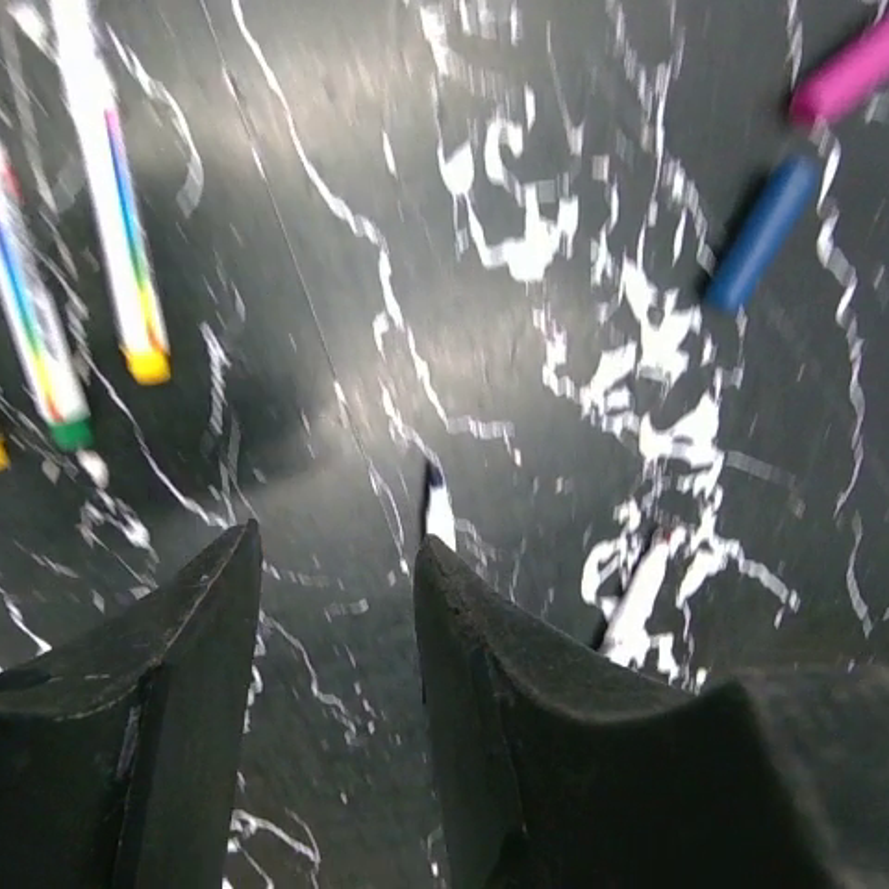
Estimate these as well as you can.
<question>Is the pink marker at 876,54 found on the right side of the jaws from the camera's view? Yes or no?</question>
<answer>Yes</answer>
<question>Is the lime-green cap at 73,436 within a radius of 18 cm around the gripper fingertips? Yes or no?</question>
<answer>Yes</answer>
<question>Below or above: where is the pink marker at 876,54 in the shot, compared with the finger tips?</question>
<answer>Above</answer>
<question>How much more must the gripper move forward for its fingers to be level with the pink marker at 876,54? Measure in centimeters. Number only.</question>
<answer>12.3</answer>
